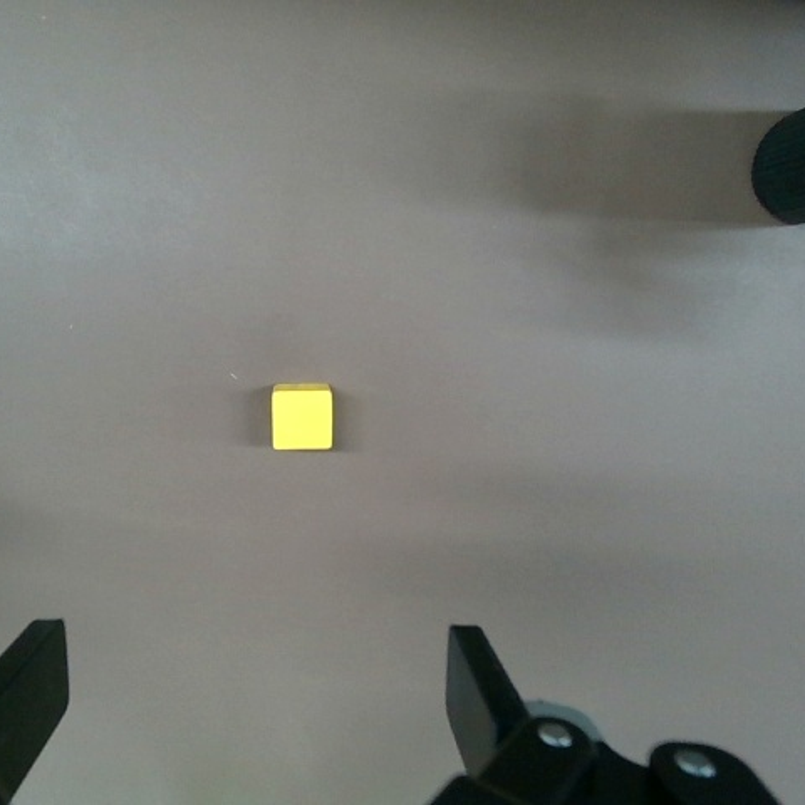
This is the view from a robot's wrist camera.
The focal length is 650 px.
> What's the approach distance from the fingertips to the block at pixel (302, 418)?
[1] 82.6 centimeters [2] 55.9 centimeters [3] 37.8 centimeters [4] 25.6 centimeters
[3]
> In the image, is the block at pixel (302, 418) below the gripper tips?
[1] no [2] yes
[1]
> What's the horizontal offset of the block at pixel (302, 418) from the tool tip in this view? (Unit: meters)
right 0.012 meters
